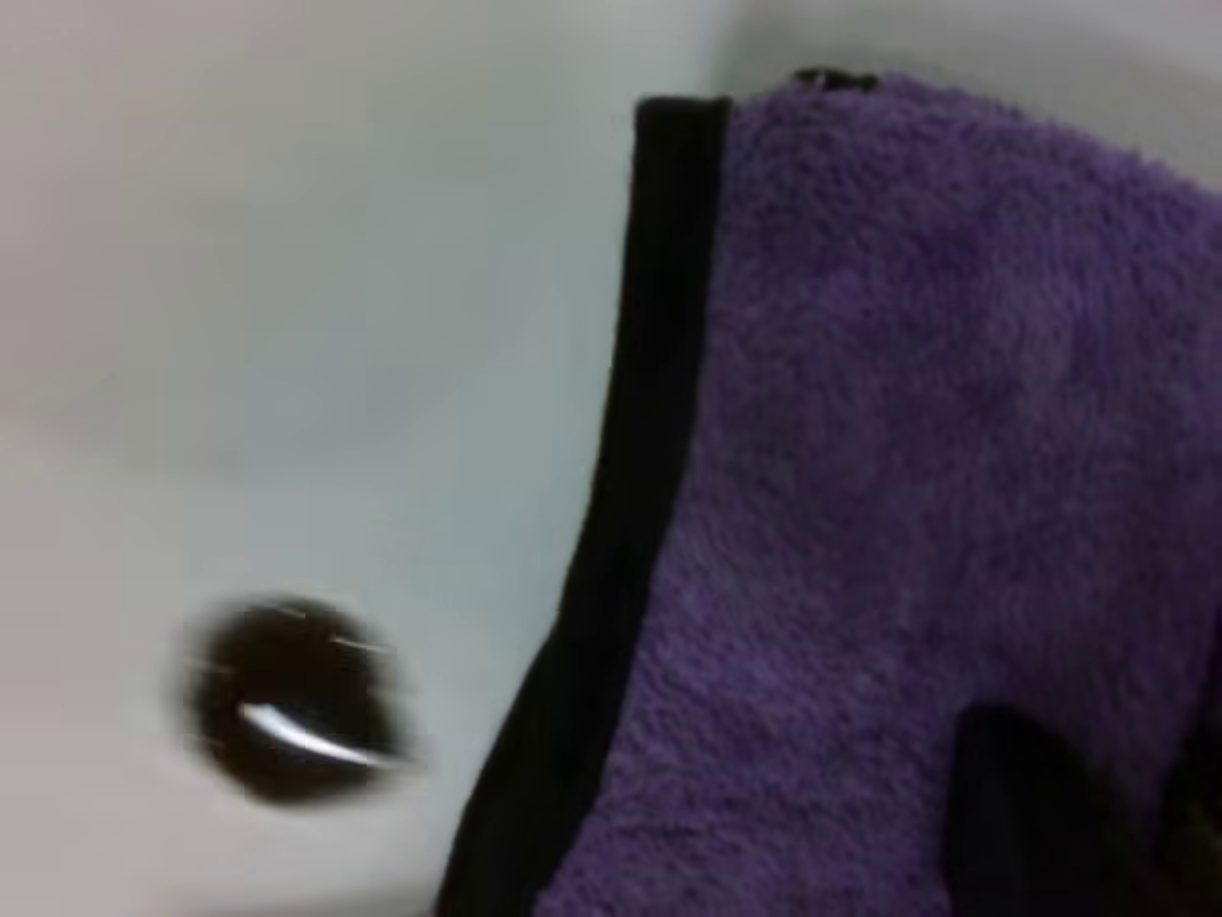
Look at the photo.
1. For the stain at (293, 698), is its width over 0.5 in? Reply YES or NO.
YES
